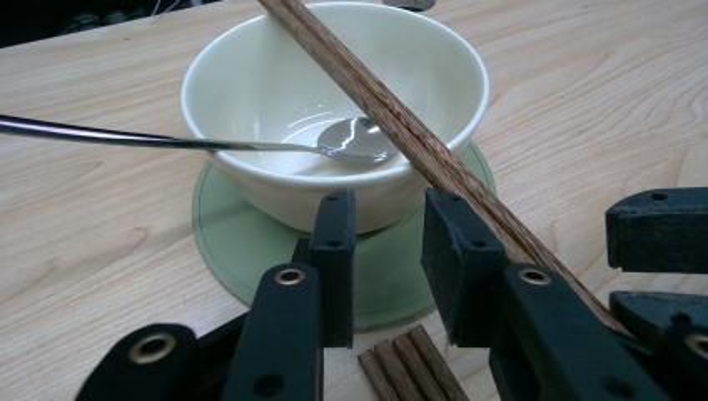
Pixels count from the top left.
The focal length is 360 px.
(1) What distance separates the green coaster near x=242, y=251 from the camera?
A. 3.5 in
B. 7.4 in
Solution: B
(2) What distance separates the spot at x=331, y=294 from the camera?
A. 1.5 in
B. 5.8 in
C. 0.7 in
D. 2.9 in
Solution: D
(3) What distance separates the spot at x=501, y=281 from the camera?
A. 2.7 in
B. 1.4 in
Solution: A
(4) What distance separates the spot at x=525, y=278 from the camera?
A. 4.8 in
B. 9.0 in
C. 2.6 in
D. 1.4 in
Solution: C
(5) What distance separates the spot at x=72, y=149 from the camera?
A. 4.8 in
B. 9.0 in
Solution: B
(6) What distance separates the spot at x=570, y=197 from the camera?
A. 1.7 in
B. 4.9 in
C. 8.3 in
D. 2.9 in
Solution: C
